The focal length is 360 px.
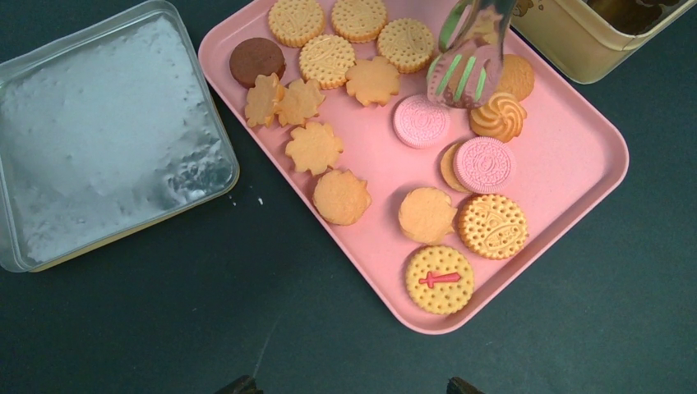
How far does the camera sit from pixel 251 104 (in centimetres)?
27.5

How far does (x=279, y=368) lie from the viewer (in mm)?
248

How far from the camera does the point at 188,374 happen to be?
249mm

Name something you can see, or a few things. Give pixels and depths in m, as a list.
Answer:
- pink cookie (419,121): 0.277 m
- swirl cookie (496,115): 0.268 m
- pink tray (567,164): 0.272 m

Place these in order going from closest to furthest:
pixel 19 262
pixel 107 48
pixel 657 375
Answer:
pixel 657 375, pixel 19 262, pixel 107 48

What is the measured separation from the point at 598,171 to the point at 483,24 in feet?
0.479

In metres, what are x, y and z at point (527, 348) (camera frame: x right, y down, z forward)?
(0.122, 0.103, 0.245)

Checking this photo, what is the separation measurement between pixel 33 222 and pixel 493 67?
36.2 centimetres

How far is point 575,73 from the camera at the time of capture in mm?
286

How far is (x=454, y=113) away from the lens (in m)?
0.285

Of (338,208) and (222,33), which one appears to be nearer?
(338,208)

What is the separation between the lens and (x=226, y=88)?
294 millimetres

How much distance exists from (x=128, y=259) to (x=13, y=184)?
117 millimetres

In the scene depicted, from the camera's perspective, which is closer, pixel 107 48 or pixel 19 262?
pixel 19 262

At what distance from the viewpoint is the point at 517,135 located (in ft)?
0.895

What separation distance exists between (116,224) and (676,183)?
1.405ft

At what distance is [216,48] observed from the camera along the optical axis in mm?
304

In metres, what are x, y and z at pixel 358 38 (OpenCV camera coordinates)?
(0.006, -0.134, 0.294)
